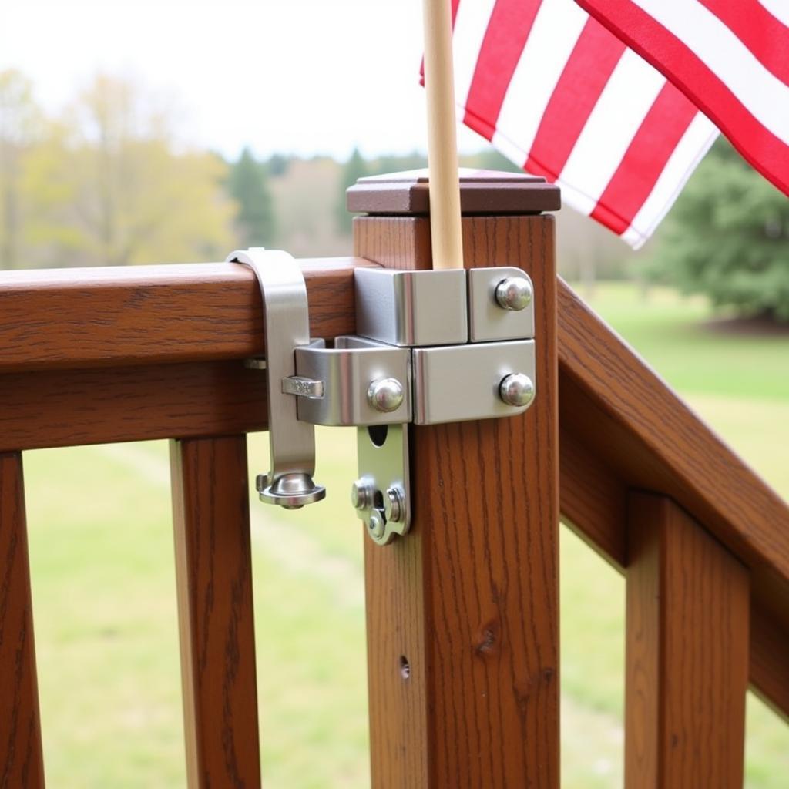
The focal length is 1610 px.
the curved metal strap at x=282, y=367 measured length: 131 millimetres
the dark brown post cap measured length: 114 millimetres
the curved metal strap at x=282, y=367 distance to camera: 827 millimetres
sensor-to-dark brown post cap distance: 858 millimetres
